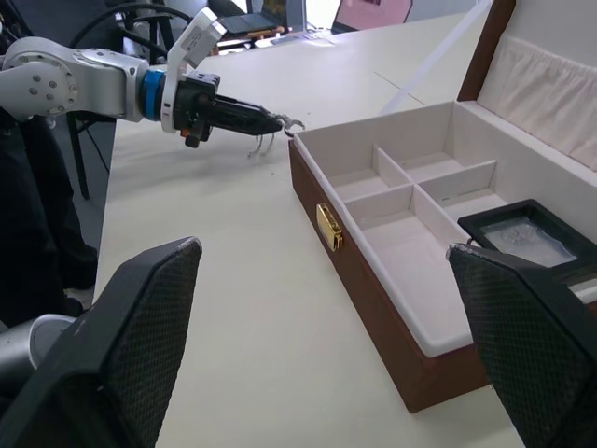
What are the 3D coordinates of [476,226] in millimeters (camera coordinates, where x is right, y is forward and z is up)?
(130, 264, -3)

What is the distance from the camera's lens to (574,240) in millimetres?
246

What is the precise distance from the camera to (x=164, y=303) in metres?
0.074

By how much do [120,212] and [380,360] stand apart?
268 mm

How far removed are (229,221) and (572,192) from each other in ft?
0.872

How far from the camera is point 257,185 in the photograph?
0.363 meters

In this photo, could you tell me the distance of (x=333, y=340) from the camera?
23.3 centimetres

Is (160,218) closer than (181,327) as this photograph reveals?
No

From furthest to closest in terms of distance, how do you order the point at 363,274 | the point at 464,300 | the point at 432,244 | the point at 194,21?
the point at 194,21 → the point at 432,244 → the point at 363,274 → the point at 464,300

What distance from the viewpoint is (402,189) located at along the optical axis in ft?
0.949

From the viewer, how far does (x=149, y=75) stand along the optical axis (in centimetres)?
35.2

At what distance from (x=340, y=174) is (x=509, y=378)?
0.279m

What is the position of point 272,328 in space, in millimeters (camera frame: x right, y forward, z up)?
(-16, 242, -70)

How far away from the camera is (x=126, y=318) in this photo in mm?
61

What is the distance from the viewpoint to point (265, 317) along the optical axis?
0.248 meters

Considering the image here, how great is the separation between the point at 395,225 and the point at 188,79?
234 millimetres

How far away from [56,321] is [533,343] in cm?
45.8

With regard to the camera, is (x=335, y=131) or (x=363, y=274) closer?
(x=363, y=274)

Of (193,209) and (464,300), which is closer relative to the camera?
(464,300)

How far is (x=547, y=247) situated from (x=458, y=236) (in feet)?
0.201

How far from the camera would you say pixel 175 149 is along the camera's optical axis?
1.401 ft

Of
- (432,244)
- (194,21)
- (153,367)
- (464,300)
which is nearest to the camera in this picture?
(153,367)

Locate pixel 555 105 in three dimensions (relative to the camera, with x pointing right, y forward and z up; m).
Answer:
(0.201, 0.280, 0.092)
